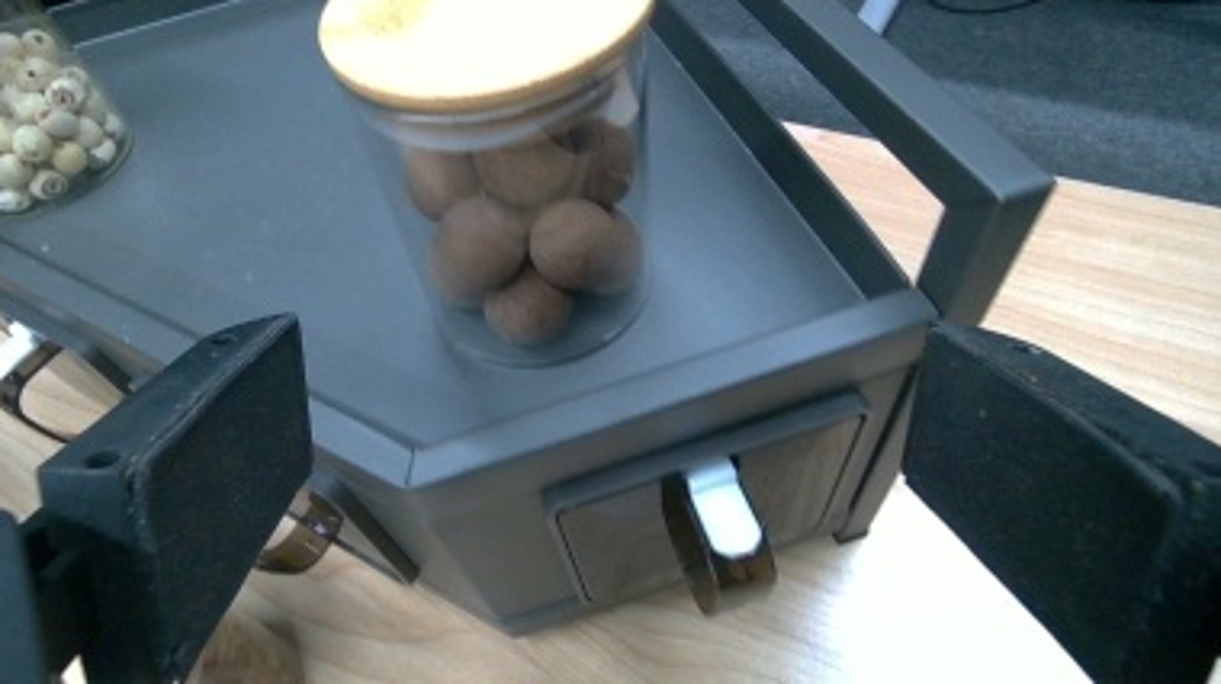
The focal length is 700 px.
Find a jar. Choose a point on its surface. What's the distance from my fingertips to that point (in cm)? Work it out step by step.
Where the fingertips would meet: pixel (600, 340), depth ≈ 11.2 cm
Jar: pixel (483, 27), depth ≈ 13.7 cm
Forward = object depth − fingertip depth = 13.7 − 11.2 = 2.5 cm
Right of the fingertips ≈ -2.1 cm
Down from the fingertips ≈ -6.0 cm
Distance = √(forward² + right² + down²) = √(2.5² + (-2.1)² + (-6.0)²) = 6.8 cm
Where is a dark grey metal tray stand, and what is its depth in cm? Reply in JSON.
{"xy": [496, 470], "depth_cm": 15.8}
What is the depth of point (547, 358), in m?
0.189
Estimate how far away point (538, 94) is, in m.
0.126
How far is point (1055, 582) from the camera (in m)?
0.071
